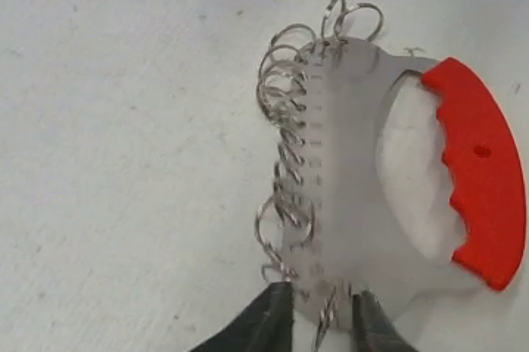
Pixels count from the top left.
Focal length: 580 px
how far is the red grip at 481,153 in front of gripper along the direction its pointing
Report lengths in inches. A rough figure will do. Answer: 4 inches more.
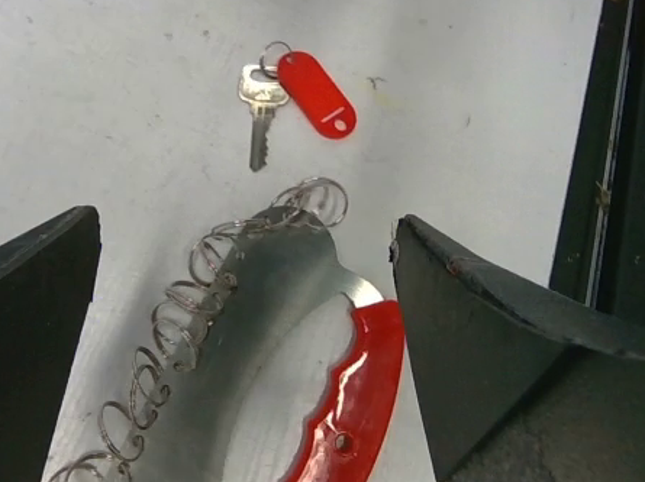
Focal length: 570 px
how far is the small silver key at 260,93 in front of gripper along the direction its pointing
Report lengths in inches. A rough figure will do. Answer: 4 inches more.
